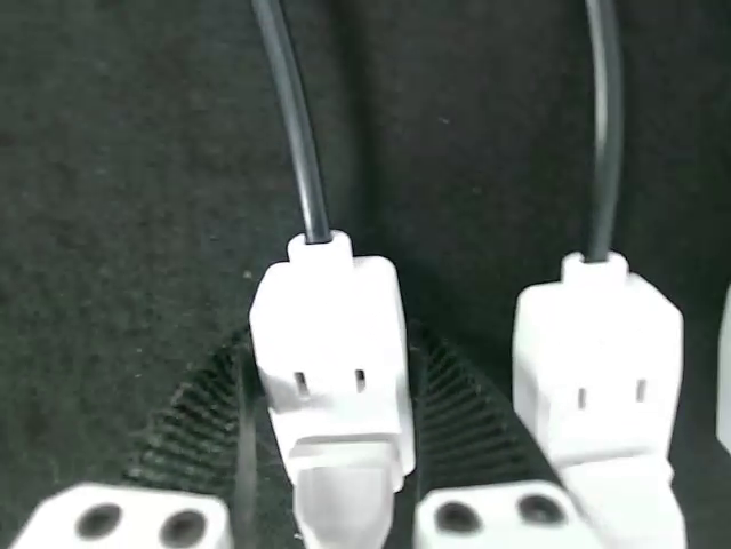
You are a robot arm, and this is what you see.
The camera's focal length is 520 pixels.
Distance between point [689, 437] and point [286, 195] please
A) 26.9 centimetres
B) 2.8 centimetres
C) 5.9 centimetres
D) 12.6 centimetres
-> D
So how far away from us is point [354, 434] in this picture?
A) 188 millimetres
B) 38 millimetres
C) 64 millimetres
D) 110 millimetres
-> D
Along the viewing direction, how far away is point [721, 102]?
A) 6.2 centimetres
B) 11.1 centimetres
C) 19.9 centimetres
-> B
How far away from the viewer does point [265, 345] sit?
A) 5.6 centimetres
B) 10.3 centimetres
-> B
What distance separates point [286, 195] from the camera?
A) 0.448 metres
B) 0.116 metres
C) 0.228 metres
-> B
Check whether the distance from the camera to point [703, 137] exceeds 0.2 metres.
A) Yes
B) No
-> B
